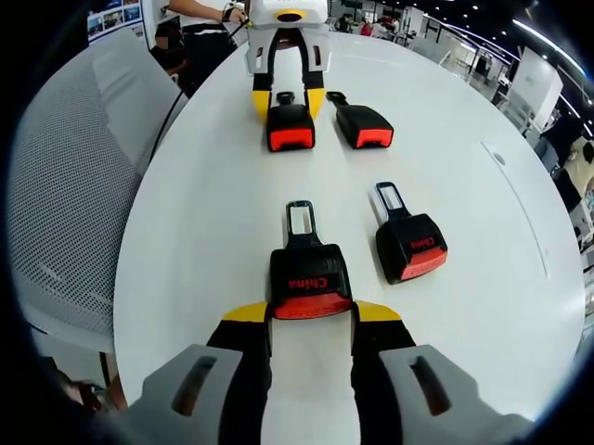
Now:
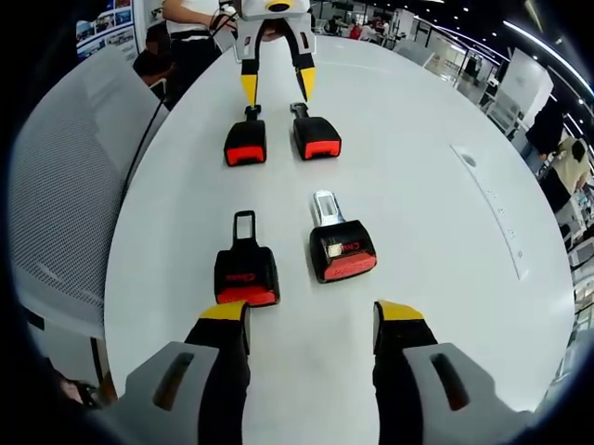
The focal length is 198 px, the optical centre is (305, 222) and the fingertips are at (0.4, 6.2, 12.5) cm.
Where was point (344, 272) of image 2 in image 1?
[420, 271]
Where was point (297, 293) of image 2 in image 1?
[367, 295]
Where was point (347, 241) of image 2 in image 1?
[422, 236]
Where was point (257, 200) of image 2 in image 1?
[308, 190]
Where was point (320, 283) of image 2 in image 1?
[390, 283]
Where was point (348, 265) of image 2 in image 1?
[424, 263]
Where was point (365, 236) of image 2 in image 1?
[437, 231]
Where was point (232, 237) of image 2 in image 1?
[285, 233]
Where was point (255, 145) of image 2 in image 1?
[304, 128]
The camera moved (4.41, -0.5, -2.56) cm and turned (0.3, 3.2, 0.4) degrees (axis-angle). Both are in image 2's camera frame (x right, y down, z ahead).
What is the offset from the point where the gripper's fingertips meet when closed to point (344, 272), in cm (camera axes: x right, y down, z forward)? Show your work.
Same point in image 1: (420, 271)
Lens distortion: too large to triangulate
Depth by eye ≈ 15.0 cm
Right of the camera ≈ 3.1 cm
Down from the camera ≈ 4.0 cm
From the fingertips = (right, down, depth) − fingertips = (3.1, 4.0, 15.0) − (0.4, 6.2, 12.5) = (2.7, -2.2, 2.5) cm
Between the fingers? no
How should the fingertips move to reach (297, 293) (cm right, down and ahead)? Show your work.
Same point in image 1: (367, 295)
Lens distortion: small
With the camera's turn undone = (367, 295) rotated by (-0.3, -3.2, -0.4) degrees = (356, 295)
Shift in x = 356 − 297 = 59 px
Pixels from centre = 356 − 305 = 51 px
Depth = (focal length × move right − pixels from centre × move ahead) / shift = (198 × 4.41 − 51 × (-2.56)) / 59 = (873.18 − (-130.56)) / 59 = 1003.74 / 59 = 17.0 cm
Right of the camera ≈ -0.7 cm
Down from the camera ≈ 6.4 cm
From the fingertips = (right, down, depth) − fingertips = (-0.7, 6.4, 17.0) − (0.4, 6.2, 12.5) = (-1.1, 0.2, 4.5) cm
Between the fingers? no
